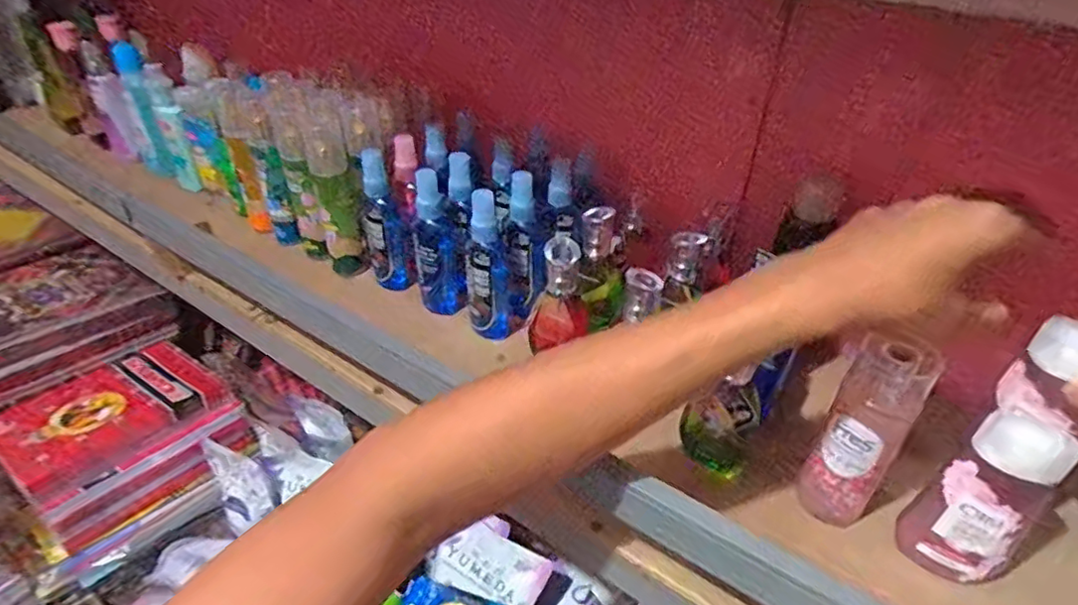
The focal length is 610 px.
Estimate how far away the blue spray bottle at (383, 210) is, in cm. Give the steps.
Edges: (366, 148), (399, 290)
True size ≈ 14.4 cm
Apparent size = √((399 − 366)² + (290 − 148)²) = 146 px
Distance = focal length × true size / apparent size = 610 × 14.4 / 146 = 60.2 cm
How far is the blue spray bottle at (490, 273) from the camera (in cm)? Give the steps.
Edges: (481, 188), (493, 341)
True size ≈ 13.7 cm
Apparent size = √((493 − 481)² + (341 − 188)²) = 153 px
Distance = focal length × true size / apparent size = 610 × 13.7 / 153 = 54.6 cm
